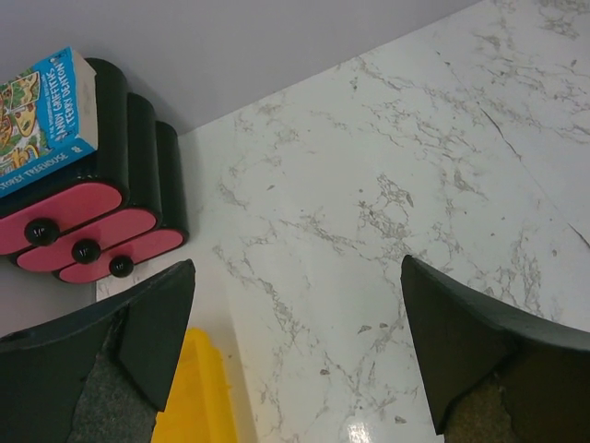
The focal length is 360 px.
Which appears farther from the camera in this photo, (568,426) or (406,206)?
(406,206)

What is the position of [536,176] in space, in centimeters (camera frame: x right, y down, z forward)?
(26.8, -5.2, 40.5)

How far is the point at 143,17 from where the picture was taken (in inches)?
16.63

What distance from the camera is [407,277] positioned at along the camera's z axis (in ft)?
0.469

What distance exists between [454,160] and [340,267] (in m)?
0.193

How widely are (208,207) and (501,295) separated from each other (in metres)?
0.383

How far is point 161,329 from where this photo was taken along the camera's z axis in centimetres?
11.5

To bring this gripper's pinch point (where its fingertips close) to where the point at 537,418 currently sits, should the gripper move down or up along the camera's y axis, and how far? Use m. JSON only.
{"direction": "down", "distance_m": 0.018}

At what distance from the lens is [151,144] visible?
475 millimetres

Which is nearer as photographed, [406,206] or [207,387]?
[207,387]

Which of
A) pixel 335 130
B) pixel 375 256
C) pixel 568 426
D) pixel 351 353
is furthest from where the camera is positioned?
pixel 335 130

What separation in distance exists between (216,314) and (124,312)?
14.55 inches

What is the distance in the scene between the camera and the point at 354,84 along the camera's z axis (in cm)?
54.0

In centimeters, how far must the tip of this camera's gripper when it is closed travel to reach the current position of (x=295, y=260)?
29.9

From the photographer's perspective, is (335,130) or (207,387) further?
(335,130)

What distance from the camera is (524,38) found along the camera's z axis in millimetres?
488

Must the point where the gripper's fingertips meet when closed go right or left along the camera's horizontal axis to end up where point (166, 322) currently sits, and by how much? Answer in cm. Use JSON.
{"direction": "left", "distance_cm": 4.3}

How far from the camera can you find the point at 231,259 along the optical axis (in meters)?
0.473

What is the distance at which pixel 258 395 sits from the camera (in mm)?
391

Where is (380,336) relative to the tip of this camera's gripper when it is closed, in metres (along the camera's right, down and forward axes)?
(0.086, 0.101, 0.233)

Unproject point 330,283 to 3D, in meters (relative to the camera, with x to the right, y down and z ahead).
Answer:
(0.035, 0.071, 0.422)

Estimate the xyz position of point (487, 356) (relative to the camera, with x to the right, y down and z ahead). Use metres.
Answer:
(0.043, 0.030, 0.082)

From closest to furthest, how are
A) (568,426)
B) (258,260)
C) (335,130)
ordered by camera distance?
(568,426)
(258,260)
(335,130)

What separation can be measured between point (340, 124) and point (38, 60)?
1.271ft

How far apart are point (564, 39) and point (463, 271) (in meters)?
0.351

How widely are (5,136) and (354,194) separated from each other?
38.7 cm

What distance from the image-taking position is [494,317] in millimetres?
88
